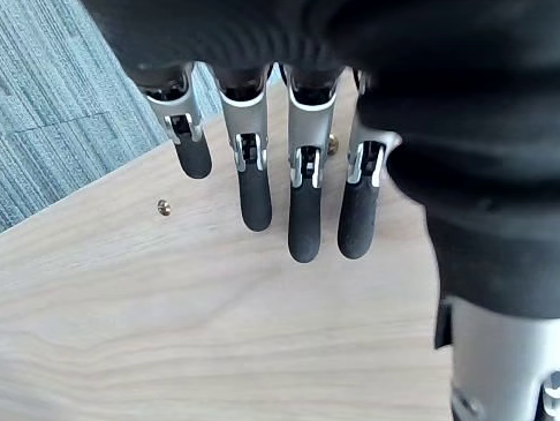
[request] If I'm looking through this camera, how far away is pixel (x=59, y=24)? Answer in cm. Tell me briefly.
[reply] 89.8 cm from the camera.
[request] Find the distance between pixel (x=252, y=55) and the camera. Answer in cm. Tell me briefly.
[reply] Looks like 7.3 cm.
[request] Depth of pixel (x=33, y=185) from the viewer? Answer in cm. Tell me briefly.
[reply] Pixel (x=33, y=185) sits about 74.8 cm away.
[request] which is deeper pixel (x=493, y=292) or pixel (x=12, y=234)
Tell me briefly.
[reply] I think pixel (x=12, y=234).
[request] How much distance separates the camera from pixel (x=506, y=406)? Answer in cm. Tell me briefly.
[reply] It's 6.0 cm away.
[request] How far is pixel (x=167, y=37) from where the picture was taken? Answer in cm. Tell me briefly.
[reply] It's roughly 7.3 cm from the lens.
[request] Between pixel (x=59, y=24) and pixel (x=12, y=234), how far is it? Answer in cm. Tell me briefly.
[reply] Roughly 86.6 cm.
